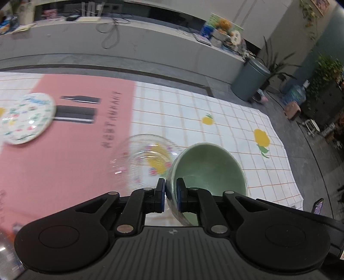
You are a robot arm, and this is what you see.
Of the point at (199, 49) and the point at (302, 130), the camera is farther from the point at (302, 130).
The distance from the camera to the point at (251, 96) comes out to 1366 mm.
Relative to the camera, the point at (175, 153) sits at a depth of 326 mm.
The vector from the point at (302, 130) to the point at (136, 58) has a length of 2245 mm.
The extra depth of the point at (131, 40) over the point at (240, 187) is 889 mm.
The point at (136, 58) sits 1217 mm from the camera.
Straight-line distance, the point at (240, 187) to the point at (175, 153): 168 mm.
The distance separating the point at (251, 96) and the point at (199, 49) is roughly 652 mm.
